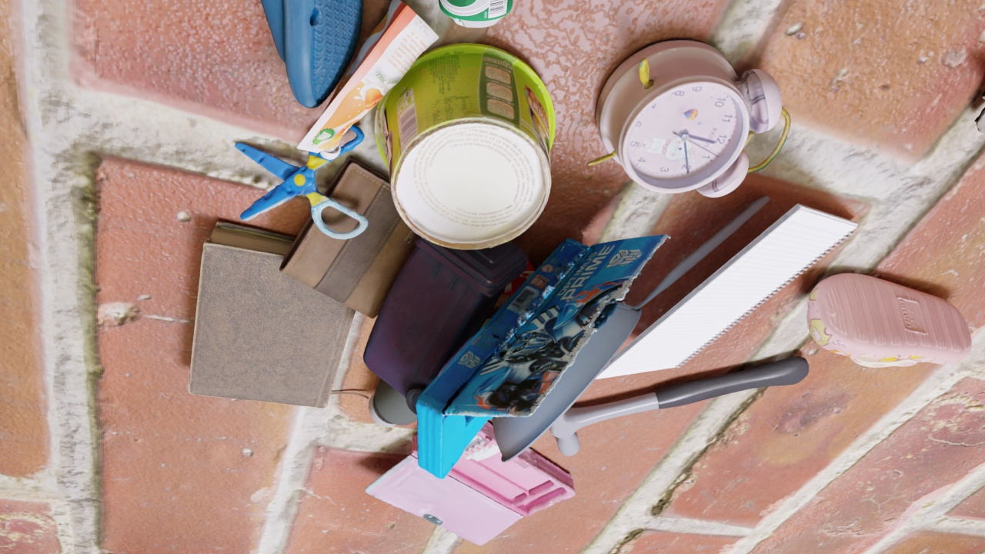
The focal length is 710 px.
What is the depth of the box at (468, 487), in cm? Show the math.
Opposite edges: (367, 488), (574, 493)
Physical size across the line of sight ≈ 27.0 cm
Size in pixels = √((574 - 367)² + (493 - 488)²) = 207 px
Depth = focal length · physical size / size in pixels = 710 · 27.0 / 207 = 92.6 cm
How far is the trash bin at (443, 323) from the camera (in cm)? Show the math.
Opposite edges: (513, 243), (400, 394)
Physical size across the line of sight ≈ 17.0 cm
Size in pixels = √((513 - 400)² + (394 - 243)²) = 189 px
Depth = focal length · physical size / size in pixels = 710 · 17.0 / 189 = 63.9 cm
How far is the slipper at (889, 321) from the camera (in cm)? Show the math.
Opposite edges: (808, 300), (970, 349)
Physical size across the line of sight ≈ 18.2 cm
Size in pixels = √((970 - 808)² + (349 - 300)²) = 169 px
Depth = focal length · physical size / size in pixels = 710 · 18.2 / 169 = 76.5 cm
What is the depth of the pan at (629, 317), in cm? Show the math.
Opposite edges: (500, 444), (763, 197)
Physical size across the line of sight ≈ 35.0 cm
Size in pixels = √((763 - 500)² + (444 - 197)²) = 361 px
Depth = focal length · physical size / size in pixels = 710 · 35.0 / 361 = 68.8 cm
